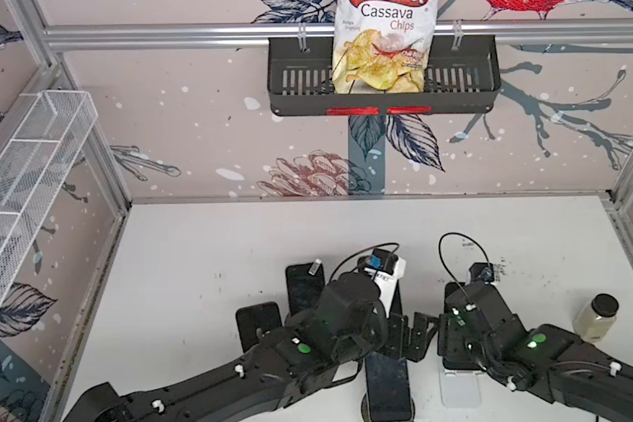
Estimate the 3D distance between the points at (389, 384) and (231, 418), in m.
0.366
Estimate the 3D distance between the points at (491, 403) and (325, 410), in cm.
28.9
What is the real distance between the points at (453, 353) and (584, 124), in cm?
65.9
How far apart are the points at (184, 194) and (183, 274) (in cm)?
25.3
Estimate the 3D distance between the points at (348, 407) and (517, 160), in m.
0.691
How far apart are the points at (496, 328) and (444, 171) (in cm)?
64.9
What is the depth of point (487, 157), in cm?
121.0
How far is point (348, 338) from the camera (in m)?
0.669
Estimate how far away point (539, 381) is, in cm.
59.2
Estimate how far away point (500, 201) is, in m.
1.271
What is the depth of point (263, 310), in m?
0.852
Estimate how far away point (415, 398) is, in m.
0.915
